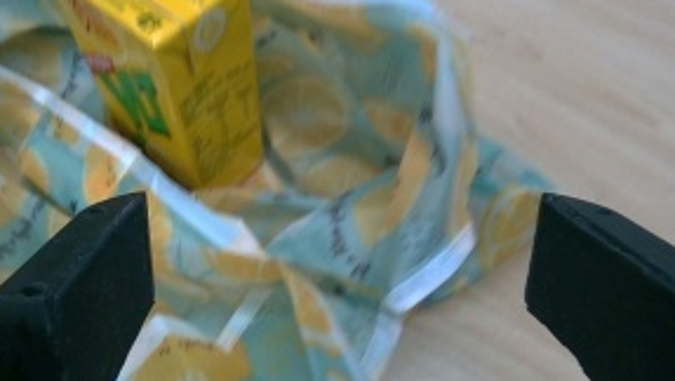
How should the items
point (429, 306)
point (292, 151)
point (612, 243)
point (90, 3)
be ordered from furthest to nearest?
1. point (292, 151)
2. point (429, 306)
3. point (90, 3)
4. point (612, 243)

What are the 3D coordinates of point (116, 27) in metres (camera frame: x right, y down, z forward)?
(-0.072, -0.053, 0.160)

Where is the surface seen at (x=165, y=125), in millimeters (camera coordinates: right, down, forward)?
(-66, -25, 190)

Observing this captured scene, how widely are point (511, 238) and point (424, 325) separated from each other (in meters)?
0.053

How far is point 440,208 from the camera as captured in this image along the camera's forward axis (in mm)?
197

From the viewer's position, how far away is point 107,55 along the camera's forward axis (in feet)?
0.588

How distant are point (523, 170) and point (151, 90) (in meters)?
0.159

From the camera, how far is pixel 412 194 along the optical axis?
195mm

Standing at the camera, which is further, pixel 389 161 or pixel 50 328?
pixel 389 161

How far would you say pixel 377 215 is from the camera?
20.6 centimetres

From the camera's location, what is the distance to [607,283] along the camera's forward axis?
0.081 meters

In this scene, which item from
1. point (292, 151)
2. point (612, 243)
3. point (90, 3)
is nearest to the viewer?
point (612, 243)

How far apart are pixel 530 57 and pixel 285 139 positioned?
0.158m

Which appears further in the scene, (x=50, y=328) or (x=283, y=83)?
(x=283, y=83)

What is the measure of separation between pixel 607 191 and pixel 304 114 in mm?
154

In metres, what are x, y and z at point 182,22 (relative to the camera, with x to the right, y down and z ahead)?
(-0.049, -0.053, 0.156)

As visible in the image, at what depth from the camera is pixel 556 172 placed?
0.266 meters

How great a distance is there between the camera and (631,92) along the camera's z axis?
0.299 metres

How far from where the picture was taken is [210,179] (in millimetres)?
221

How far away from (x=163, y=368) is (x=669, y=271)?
0.516 feet

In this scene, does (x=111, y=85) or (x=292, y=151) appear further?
(x=292, y=151)

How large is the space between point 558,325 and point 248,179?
17.8cm

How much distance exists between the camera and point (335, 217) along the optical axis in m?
0.210
